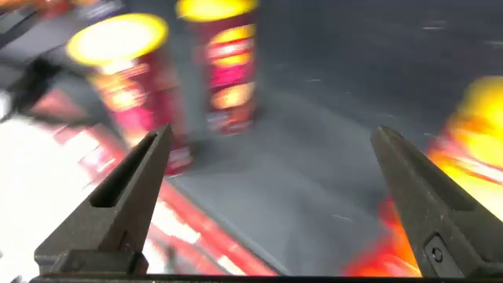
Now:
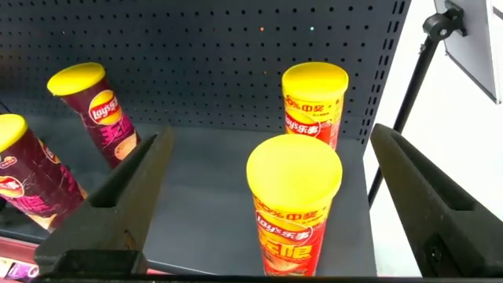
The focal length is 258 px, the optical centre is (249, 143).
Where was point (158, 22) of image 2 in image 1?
out of view
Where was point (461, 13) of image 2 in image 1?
out of view
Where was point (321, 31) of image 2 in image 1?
out of view
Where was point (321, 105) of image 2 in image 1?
out of view
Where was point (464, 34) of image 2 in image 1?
out of view
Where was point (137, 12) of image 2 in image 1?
out of view
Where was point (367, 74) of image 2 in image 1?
out of view
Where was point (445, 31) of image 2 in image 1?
out of view
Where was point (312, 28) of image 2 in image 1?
out of view
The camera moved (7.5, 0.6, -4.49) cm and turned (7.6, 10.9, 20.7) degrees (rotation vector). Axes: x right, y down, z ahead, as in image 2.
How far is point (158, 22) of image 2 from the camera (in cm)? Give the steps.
In image 1: out of view, so can't triangulate
Estimated depth ~ 42.2 cm
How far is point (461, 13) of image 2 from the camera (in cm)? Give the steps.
In image 1: out of view, so can't triangulate
Estimated depth ~ 46.1 cm
